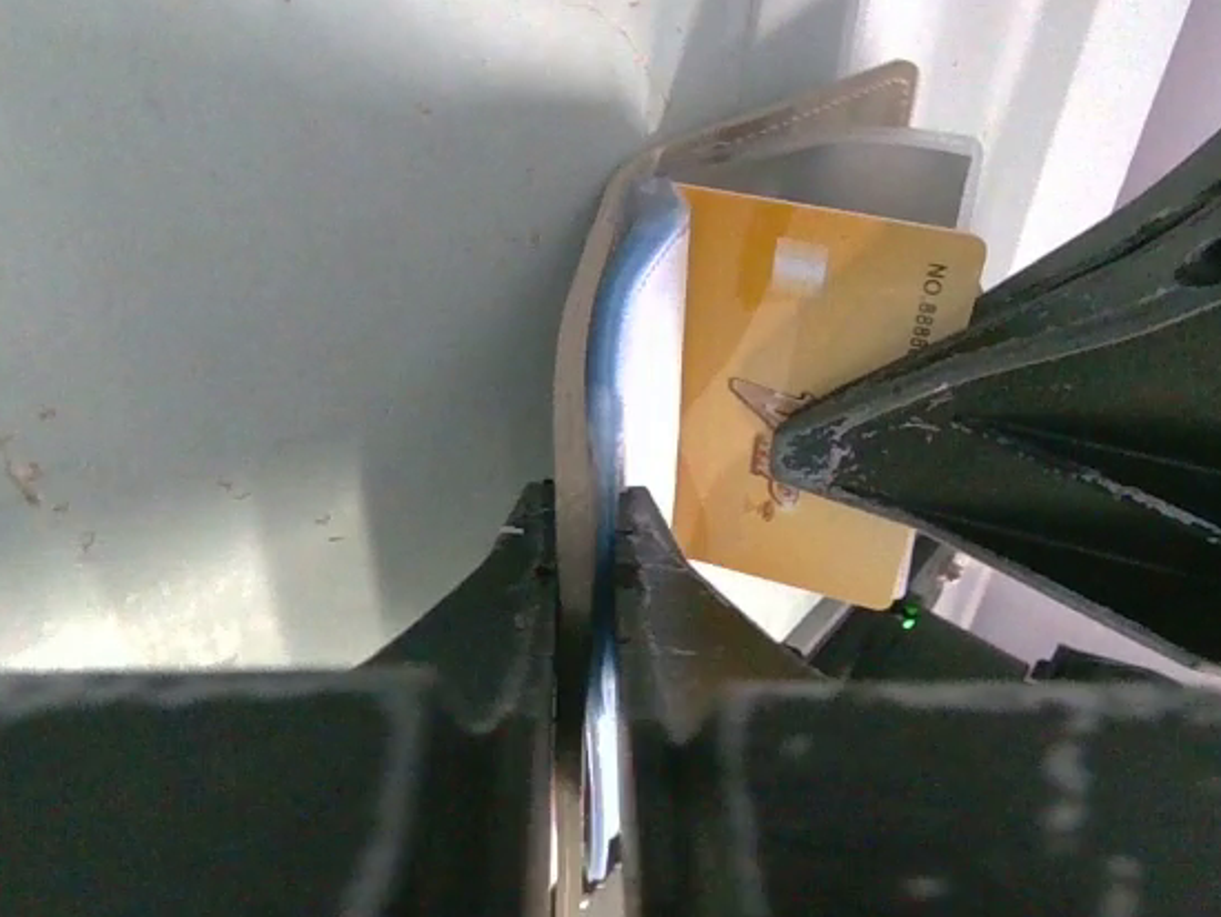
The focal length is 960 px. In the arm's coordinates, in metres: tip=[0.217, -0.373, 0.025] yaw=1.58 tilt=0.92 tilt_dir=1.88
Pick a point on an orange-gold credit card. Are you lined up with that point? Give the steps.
Orange-gold credit card: pixel (829, 287)
Where the gripper would land, going straight down: (505, 460)
Error right in the image ≈ 0.045 m
Error up in the image ≈ 0.025 m
Image right, in the arm's axes = (cos(yaw), sin(yaw)) = (cos(1.58), sin(1.58)) = (-0.009, 1.000)
Image up, in the arm's axes = (-sin(yaw), cos(yaw)) = (-1.000, -0.009)
Move = error right * image right + error up * image up = 0.045 * (-0.009, 1.000) + 0.025 * (-1.000, -0.009) = (-0.025, 0.045) m
Target = tip + move = (0.217, -0.373) + (-0.025, 0.045) = (0.192, -0.328) m
Length of the move = sqrt((-0.025)^2 + 0.045^2) = 0.051 m
Lined up (within 0.02 m)? 0.051 >= 0.02, so no
